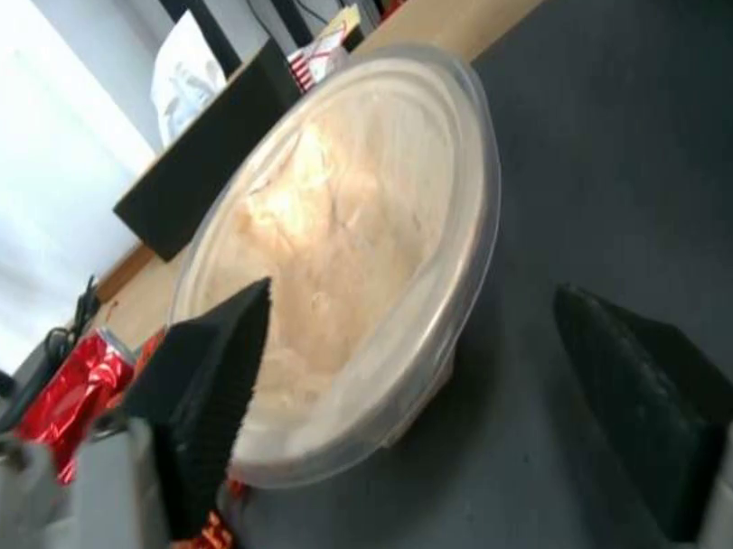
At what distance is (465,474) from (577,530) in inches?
1.59

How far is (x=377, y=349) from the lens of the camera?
0.115 m

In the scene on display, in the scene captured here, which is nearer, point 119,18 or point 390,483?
point 390,483

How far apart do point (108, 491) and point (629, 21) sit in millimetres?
281

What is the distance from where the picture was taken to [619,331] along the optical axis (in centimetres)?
10.3

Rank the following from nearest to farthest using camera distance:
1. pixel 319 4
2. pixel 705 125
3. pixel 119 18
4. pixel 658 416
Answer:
1. pixel 658 416
2. pixel 705 125
3. pixel 119 18
4. pixel 319 4

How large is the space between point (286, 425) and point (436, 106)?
0.117 metres

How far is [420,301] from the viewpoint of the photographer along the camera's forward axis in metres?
0.113

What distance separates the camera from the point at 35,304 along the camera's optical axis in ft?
2.440

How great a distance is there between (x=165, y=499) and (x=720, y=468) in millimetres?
104

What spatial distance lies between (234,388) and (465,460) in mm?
91

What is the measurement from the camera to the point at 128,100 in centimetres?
62.0

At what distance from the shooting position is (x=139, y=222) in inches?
21.13

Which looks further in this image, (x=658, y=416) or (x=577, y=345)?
(x=577, y=345)

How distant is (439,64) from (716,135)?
0.361ft

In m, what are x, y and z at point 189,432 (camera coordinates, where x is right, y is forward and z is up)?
(-0.033, 0.082, -0.022)

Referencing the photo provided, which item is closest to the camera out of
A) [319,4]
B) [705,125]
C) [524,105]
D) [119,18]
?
[705,125]

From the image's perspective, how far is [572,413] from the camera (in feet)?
0.469

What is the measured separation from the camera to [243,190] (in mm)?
267

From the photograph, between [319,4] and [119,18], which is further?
[319,4]

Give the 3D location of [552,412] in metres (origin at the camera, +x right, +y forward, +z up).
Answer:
(0.064, 0.147, -0.036)

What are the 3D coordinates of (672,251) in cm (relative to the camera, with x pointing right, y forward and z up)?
(10.8, 15.0, 0.6)

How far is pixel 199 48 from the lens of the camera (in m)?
0.508
